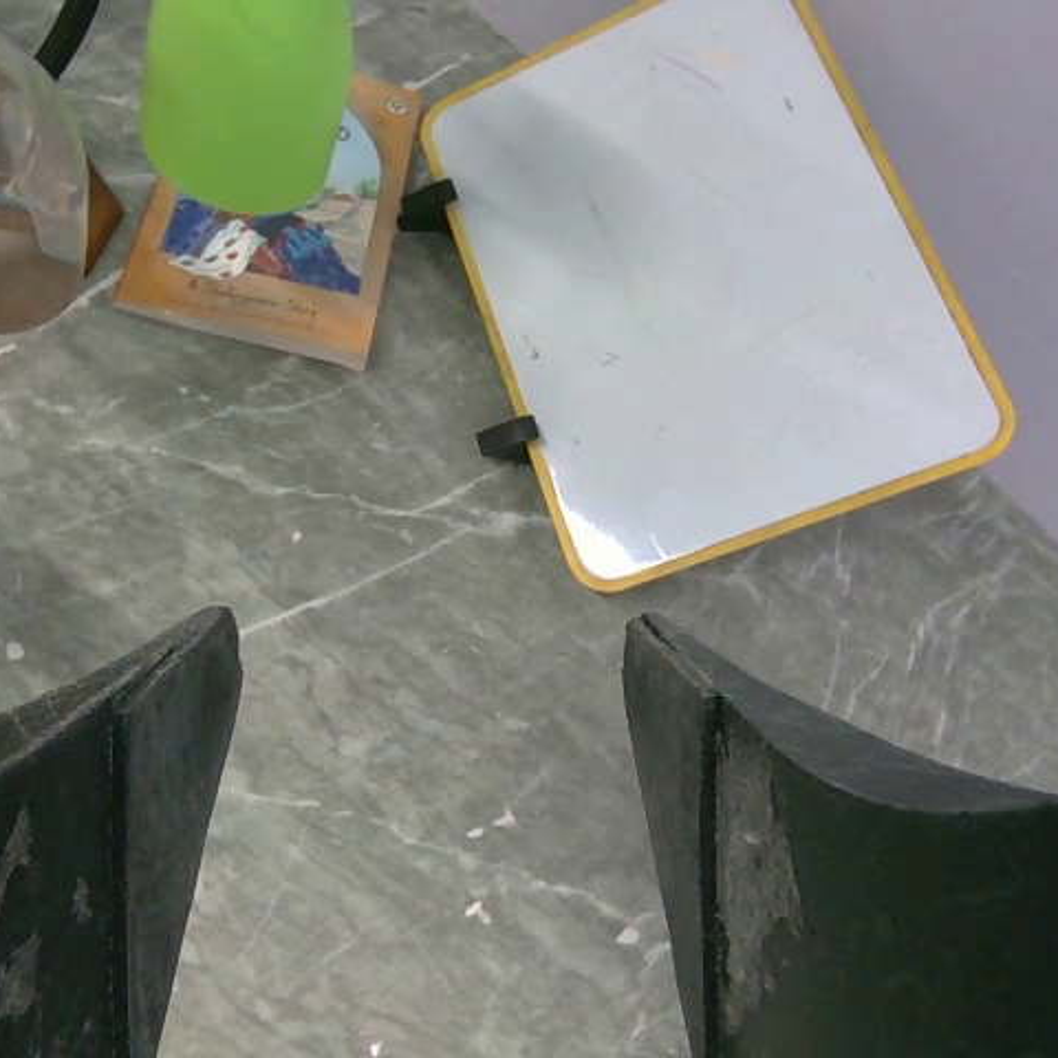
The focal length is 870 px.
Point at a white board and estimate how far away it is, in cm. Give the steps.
Position in the image: (739, 358)
Edge pixels: (498, 346), (897, 205)
Size in the image = √((897 − 498)² + (346 − 205)²) = 423 px
Physical size ≈ 20.4 cm
Distance = focal length × physical size ÷ size in the image = 870 × 20.4 ÷ 423 = 42.0 cm
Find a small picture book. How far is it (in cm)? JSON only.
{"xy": [283, 281], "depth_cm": 45.5}
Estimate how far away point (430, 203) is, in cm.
47.1
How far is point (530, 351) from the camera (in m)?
0.454
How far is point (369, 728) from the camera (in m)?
0.395
